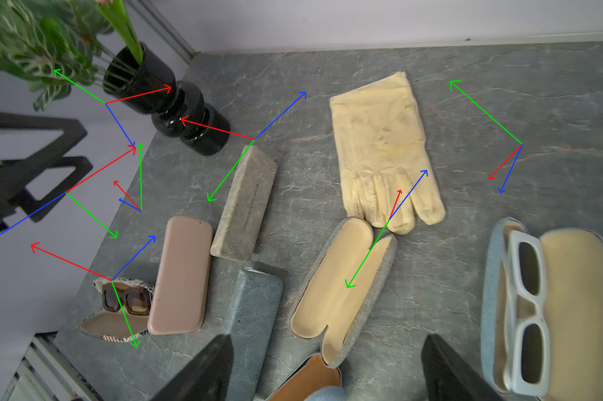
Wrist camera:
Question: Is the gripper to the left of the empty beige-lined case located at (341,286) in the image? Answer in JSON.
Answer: {"result": true}

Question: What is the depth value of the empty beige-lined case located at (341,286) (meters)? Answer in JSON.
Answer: {"result_m": 0.326}

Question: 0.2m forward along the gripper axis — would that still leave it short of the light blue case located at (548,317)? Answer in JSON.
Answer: {"result": false}

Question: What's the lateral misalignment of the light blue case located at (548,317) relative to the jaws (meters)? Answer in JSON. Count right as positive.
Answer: {"right_m": 0.226}

